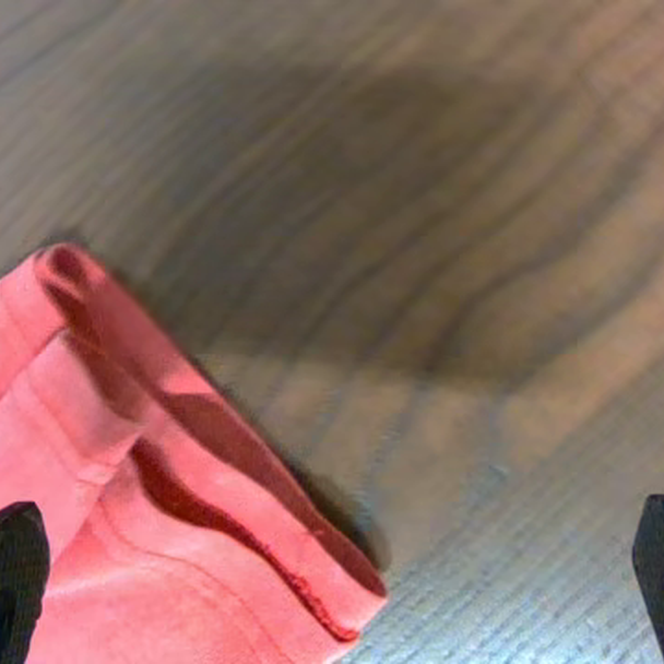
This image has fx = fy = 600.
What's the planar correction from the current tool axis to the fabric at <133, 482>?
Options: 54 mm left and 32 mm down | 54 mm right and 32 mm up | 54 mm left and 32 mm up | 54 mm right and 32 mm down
54 mm left and 32 mm down
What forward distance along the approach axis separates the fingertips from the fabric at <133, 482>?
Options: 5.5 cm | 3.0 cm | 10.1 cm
5.5 cm
